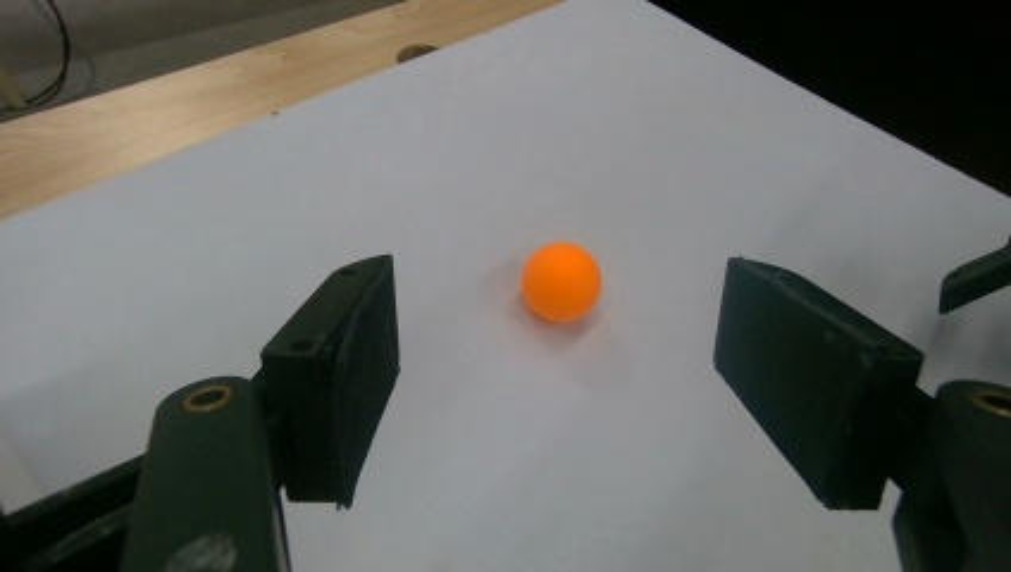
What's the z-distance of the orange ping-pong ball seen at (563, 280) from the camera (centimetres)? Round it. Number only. 25
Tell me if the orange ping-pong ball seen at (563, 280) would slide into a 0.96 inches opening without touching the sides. no
